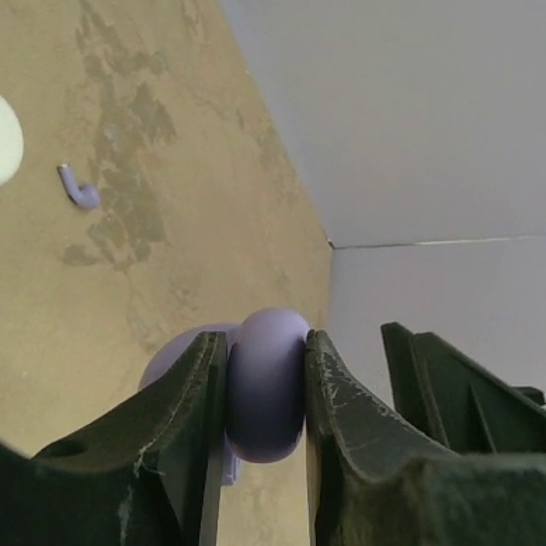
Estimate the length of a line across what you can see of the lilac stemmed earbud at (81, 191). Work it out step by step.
Physical size ≈ 3.1 cm
Edge pixels: (57, 168), (96, 206)
Size in pixels = √((96 − 57)² + (206 − 168)²) = 54 px
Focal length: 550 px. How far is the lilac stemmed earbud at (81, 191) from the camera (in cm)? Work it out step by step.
Distance from the camera = focal length × physical size ÷ size in pixels = 550 × 3.1 ÷ 54 = 31.6 cm
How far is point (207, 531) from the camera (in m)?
0.11
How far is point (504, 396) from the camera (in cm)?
26.7
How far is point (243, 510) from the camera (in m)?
0.54
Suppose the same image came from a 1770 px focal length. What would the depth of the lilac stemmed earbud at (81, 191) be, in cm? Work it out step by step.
Distance from the camera = focal length × physical size ÷ size in pixels = 1770 × 3.1 ÷ 54 = 101.6 cm
